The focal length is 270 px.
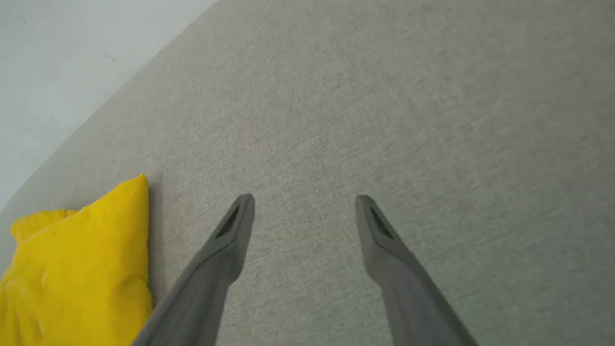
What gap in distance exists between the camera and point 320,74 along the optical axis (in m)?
0.194

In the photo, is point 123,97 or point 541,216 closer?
point 541,216

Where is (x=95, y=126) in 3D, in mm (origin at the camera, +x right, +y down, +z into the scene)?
(-301, -66, 366)

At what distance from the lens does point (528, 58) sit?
0.458ft

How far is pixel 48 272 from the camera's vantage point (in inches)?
8.64

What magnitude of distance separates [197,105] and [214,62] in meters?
0.053

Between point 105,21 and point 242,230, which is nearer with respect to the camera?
point 242,230

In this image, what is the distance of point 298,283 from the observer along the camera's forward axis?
0.510 feet

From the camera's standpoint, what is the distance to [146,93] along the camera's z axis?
1.038 feet

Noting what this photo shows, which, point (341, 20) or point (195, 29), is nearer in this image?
point (341, 20)

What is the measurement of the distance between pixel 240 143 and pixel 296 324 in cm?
13.0

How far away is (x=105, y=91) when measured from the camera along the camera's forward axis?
0.543m

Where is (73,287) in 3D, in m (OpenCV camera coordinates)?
(-0.181, 0.089, 0.198)

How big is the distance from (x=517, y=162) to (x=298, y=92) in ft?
0.460

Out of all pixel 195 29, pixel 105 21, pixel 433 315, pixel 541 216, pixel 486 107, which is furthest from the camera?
pixel 105 21

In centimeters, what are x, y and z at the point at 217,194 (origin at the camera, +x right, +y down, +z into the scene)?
(-6.8, 1.6, 19.9)

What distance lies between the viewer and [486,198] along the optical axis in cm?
12.7

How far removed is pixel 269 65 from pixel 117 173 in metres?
0.195

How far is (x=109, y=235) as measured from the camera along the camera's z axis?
0.662 feet

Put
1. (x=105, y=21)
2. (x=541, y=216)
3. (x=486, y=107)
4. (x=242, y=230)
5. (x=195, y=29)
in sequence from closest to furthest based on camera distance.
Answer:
(x=242, y=230), (x=541, y=216), (x=486, y=107), (x=195, y=29), (x=105, y=21)

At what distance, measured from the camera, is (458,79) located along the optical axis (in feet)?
0.496

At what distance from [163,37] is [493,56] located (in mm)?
538

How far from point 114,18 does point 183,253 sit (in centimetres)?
46.5
